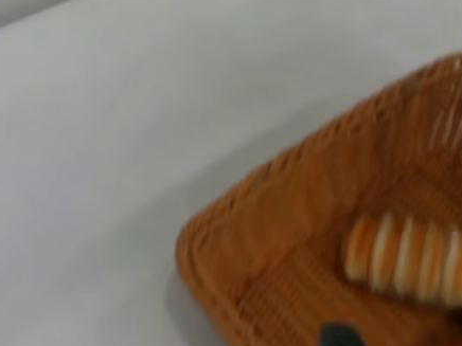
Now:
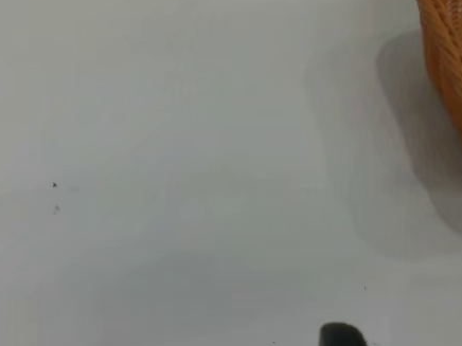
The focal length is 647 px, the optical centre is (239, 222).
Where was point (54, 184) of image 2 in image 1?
out of view
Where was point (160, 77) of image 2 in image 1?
out of view
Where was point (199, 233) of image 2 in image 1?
out of view
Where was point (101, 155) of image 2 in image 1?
out of view
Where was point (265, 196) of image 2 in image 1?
out of view
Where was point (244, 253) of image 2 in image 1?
out of view
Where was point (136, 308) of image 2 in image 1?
out of view
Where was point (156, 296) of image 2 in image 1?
out of view
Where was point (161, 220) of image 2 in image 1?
out of view
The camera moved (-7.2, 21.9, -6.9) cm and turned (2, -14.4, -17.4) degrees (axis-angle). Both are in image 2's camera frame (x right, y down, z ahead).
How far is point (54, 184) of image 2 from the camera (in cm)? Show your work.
Match in image 1: out of view, so can't triangulate
Estimated depth ≈ 49.4 cm
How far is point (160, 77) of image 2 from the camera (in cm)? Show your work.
Match in image 1: out of view, so can't triangulate
Estimated depth ≈ 54.0 cm
